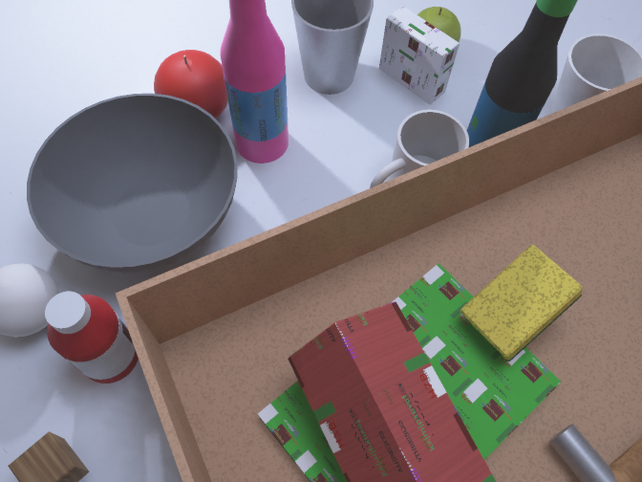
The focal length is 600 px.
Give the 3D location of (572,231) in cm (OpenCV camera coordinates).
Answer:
(26.5, -0.9, 62.7)

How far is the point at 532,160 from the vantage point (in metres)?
0.61

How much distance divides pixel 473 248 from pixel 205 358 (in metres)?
0.29

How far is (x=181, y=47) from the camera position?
0.74m

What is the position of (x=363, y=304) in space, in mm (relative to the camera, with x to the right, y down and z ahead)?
(42, 62, 584)

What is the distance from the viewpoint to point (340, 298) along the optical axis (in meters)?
0.59

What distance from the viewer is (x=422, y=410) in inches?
17.67

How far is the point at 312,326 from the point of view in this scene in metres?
0.57

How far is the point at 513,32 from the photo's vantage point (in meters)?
0.77

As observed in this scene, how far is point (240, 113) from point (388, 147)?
17.8 centimetres

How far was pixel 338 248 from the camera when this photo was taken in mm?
566

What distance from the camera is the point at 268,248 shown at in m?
0.50

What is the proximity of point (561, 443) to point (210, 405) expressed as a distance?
30.6cm

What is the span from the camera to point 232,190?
1.821 feet

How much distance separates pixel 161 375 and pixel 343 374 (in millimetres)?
145

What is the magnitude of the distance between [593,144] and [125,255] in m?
0.51

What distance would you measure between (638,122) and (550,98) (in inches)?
4.03

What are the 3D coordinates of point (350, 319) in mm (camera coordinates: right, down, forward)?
(22, 60, 456)
